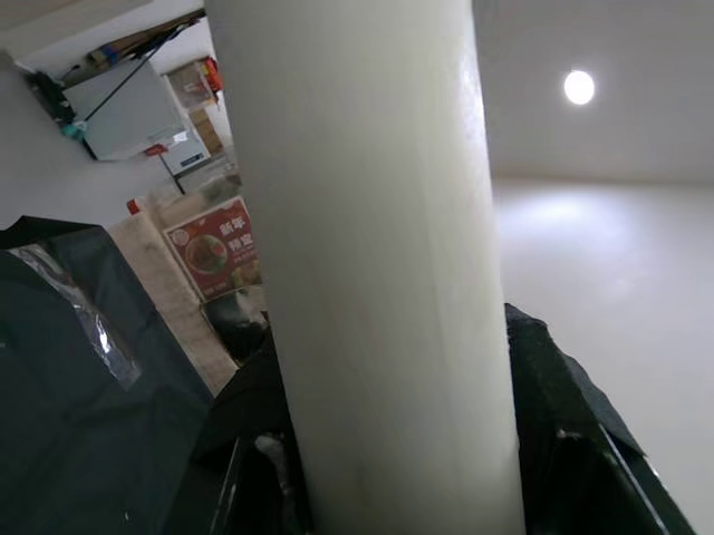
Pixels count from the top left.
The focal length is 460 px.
(1) Range to the surface at [414, 120] (millimeters)?
Solution: 52 mm.
(2) In this photo, does the surface at [193, 323] lie less than 500 mm from the point the shot was taken from?
Solution: No.
(3) What distance separates the surface at [21, 382] from the surface at [414, 120] (millimeters)?
Solution: 392 mm.
(4) Find the difference in distance from the camera, the surface at [160, 279] versus the surface at [21, 382]. Use millimeters.
Solution: 626 mm.
(5) Estimate the camera's range to the surface at [343, 358]. Use millimeters.
Solution: 55 mm.
(6) Let me know the depth of the surface at [480, 273]. Use millimeters.
Solution: 56 mm.
(7) If I'm looking through this camera, how far away is the surface at [209, 288] (millimeters)?
Solution: 1032 mm.
(8) Q: distance between the surface at [193, 323] and the surface at [209, 288] (millimeters)?
Solution: 88 mm.
